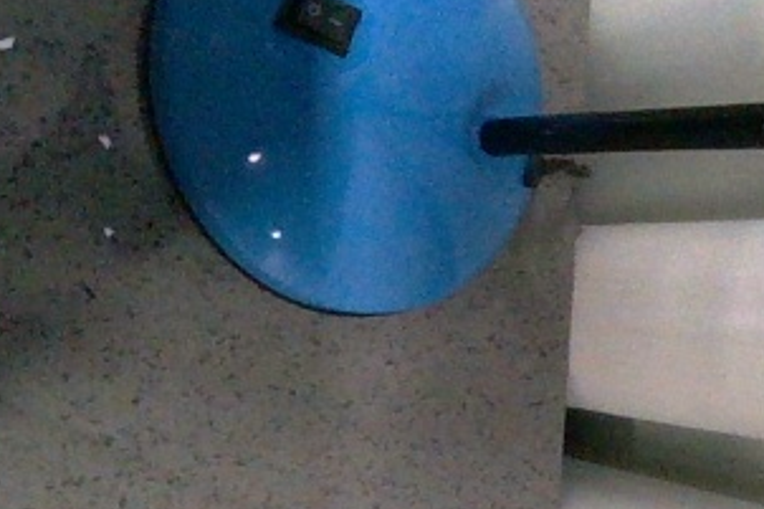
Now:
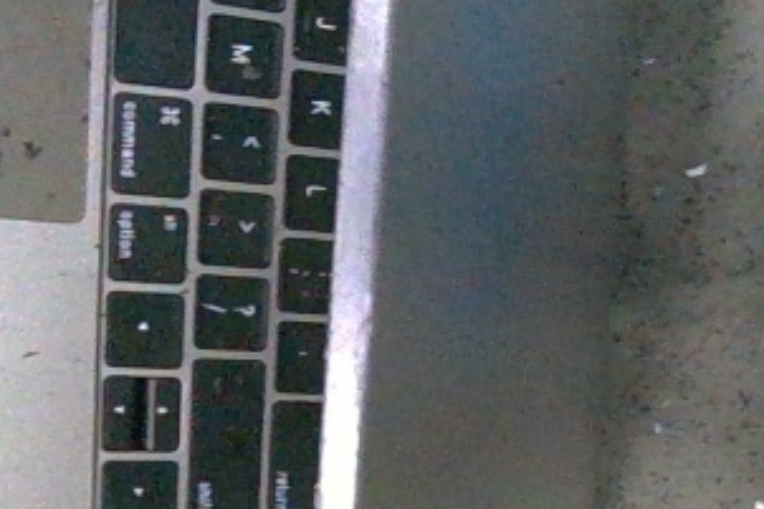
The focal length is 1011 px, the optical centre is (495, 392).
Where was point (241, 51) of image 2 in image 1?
out of view
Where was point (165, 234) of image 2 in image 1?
out of view
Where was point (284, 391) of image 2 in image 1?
out of view
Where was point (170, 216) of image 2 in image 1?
out of view
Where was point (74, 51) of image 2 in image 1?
out of view
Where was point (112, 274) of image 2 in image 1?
out of view
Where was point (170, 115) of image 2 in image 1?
out of view
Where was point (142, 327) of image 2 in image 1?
out of view
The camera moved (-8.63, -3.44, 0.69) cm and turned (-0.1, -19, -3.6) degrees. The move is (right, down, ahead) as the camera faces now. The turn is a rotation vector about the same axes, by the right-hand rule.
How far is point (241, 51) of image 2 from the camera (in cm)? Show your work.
In image 1: out of view, so can't triangulate
Depth by eye ≈ 22.3 cm
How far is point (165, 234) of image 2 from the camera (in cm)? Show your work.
In image 1: out of view, so can't triangulate
Depth by eye ≈ 22.3 cm
